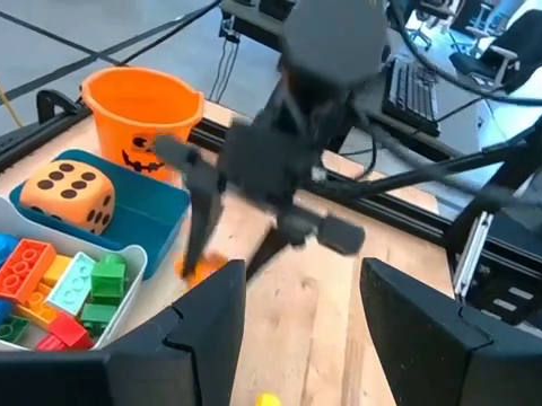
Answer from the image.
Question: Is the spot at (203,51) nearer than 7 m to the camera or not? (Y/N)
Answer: Y

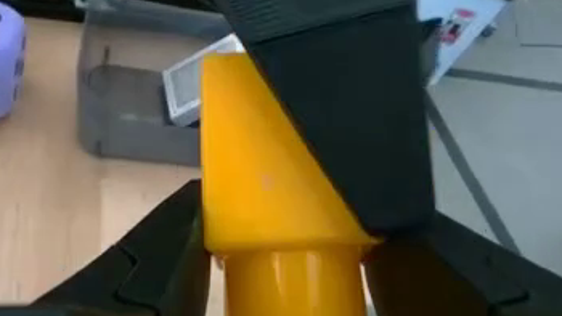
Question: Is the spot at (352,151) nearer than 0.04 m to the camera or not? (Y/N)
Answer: N

